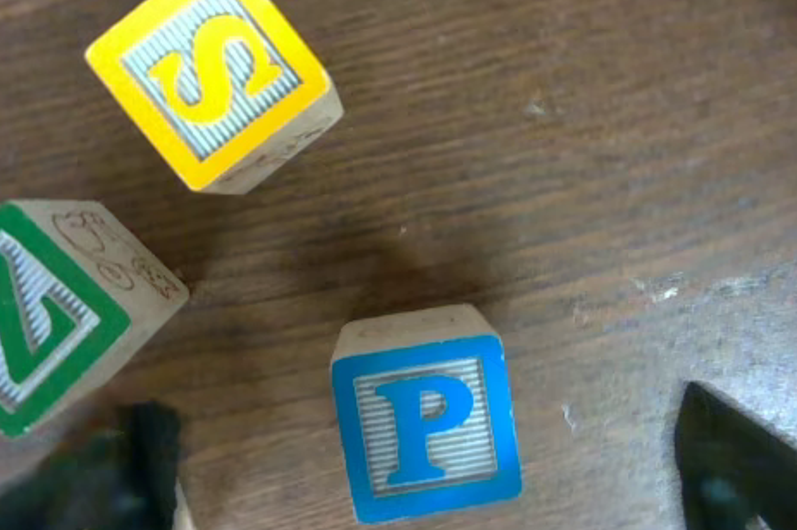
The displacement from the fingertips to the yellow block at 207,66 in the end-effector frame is 1.3 in to the left, 2.2 in up and 1.1 in forward.
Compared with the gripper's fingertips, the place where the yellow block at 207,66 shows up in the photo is higher.
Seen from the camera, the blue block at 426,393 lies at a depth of 3.8 in.
